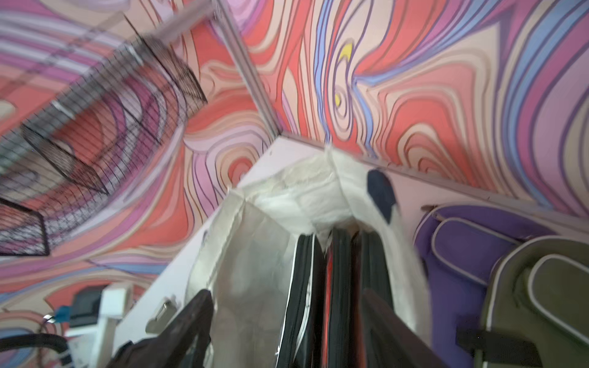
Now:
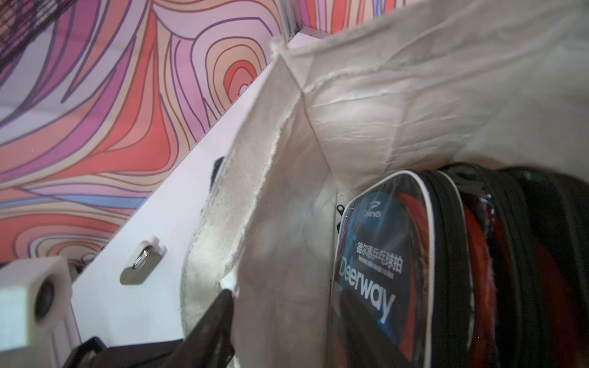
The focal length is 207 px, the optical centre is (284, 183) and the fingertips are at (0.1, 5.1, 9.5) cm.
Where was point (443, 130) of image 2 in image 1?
[328, 208]
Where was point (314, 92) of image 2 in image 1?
[251, 199]
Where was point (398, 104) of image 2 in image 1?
[292, 200]
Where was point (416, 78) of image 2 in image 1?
[290, 192]
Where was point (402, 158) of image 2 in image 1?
[321, 223]
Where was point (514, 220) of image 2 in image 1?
[338, 258]
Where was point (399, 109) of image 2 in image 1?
[294, 202]
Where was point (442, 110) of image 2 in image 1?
[317, 201]
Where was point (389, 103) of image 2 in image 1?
[288, 200]
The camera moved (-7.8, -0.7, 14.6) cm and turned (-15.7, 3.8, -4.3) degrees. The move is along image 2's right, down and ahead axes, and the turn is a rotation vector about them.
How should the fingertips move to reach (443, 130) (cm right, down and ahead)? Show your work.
Match in image 1: (328, 208)
Lens distortion: small
Without the rotation = (328, 208) rotated by (15.7, -3.8, 4.3) degrees = (314, 154)
Parallax in x = 314 − 443 = -129 px
Pixels from centre = 314 − 284 = 30 px
Depth = (focal length × move right − pixels from centre × move ahead) ÷ parallax = (207 × (-7.8) − 30 × 14.6) ÷ (-129) = (-1614.6 − 438) ÷ (-129) = -2052.6 ÷ (-129) = 15.9 cm
Right of the camera ≈ 12.2 cm
Down from the camera ≈ -3.8 cm
Offset = (right, down, depth) − fingertips = (12.2, -3.8, 15.9) − (0.1, 5.1, 9.5) = (12.1, -8.9, 6.4) cm
Would the fingertips close on that exact spot? no
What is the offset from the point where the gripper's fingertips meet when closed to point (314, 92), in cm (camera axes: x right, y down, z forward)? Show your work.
Match in image 1: (251, 199)
Lens distortion: small
Without the rotation = (251, 199) rotated by (15.7, -3.8, 4.3) degrees = (237, 138)
Parallax in x = 237 − 314 = -77 px
Pixels from centre = 237 − 284 = -47 px
Depth = (focal length × move right − pixels from centre × move ahead) ÷ parallax = (207 × (-7.8) − (-47) × 14.6) ÷ (-77) = (-1614.6 − (-686.2)) ÷ (-77) = -928.4 ÷ (-77) = 12.1 cm
Right of the camera ≈ 1.7 cm
Down from the camera ≈ -5.0 cm
Offset = (right, down, depth) − fingertips = (1.7, -5.0, 12.1) − (0.1, 5.1, 9.5) = (1.6, -10.1, 2.6) cm
Would the fingertips close on that exact spot? no
